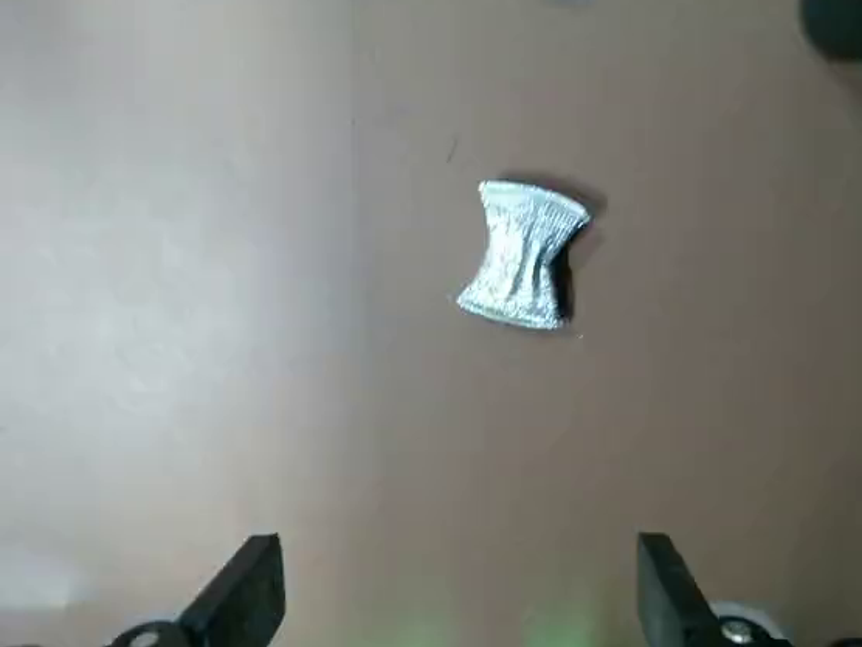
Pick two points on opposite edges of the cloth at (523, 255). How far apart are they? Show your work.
Physical size ≈ 12.1 cm
Edge pixels: (509, 323), (539, 185)
Size in the image = √((539 − 509)² + (323 − 185)²) = 141 px
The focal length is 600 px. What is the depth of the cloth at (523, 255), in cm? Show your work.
Distance from the camera = focal length × physical size ÷ size in the image = 600 × 12.1 ÷ 141 = 51.5 cm
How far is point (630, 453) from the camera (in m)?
0.585
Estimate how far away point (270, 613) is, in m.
0.132
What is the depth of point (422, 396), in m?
0.574
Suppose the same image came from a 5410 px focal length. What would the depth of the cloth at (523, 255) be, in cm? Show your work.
Distance from the camera = focal length × physical size ÷ size in the image = 5410 × 12.1 ÷ 141 = 464.3 cm
